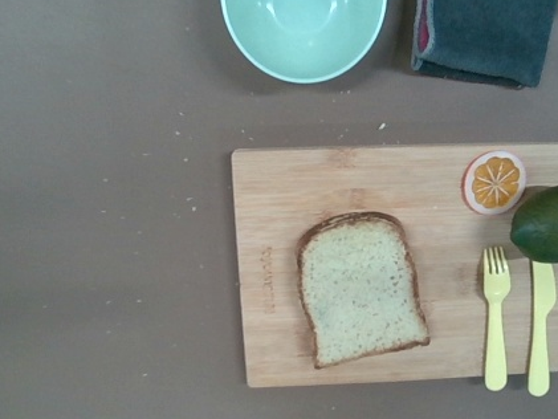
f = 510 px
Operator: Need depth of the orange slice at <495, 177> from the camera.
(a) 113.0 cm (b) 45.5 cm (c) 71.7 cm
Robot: b
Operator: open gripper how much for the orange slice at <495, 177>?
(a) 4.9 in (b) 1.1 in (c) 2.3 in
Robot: c
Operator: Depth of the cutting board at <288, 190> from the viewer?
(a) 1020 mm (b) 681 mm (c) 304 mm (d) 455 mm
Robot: d
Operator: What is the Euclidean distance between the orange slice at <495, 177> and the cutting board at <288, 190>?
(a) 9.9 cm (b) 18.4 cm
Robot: b
